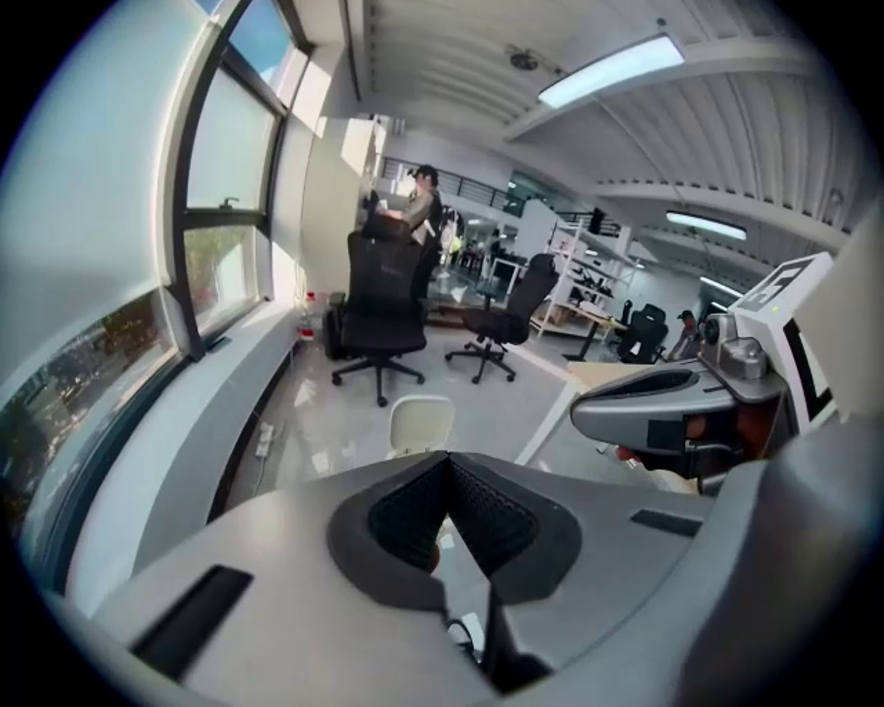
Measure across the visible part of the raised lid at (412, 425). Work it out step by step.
True span ~ 18.5 cm
Endpoints: (390, 427), (452, 424)
Apparent span = sqrt((452 - 390)**2 + (427 - 424)**2) = 62 px
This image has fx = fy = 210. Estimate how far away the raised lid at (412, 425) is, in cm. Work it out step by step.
Depth = focal length * true span / apparent span = 210 * 18.5 / 62 = 62.7 cm
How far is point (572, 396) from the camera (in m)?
0.70
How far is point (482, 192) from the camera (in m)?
3.93
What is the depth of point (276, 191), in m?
1.01
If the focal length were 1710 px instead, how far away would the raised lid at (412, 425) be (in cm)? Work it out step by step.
Depth = focal length * true span / apparent span = 1710 * 18.5 / 62 = 510.2 cm
